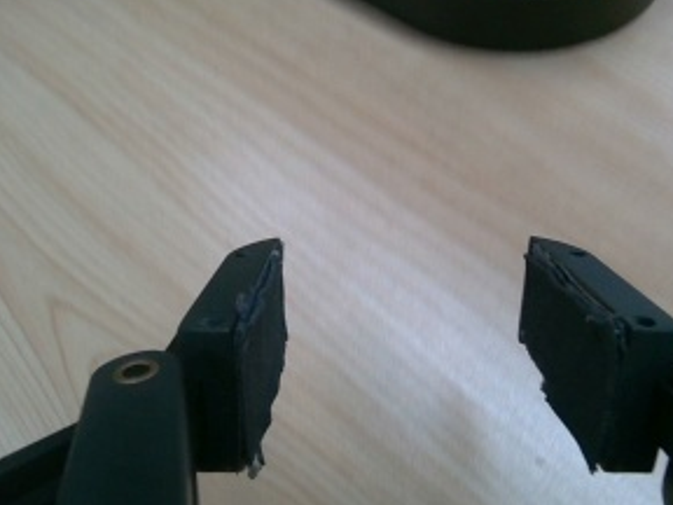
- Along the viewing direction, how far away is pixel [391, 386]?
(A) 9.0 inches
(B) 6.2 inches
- B
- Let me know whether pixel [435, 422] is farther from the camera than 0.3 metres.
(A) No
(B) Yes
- A
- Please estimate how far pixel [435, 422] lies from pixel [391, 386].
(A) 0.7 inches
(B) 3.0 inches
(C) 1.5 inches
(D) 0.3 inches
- A
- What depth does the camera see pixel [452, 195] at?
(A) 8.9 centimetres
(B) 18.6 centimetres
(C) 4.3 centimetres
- B
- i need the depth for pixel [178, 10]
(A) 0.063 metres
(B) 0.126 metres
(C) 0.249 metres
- C
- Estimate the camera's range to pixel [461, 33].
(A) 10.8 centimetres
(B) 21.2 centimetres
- B
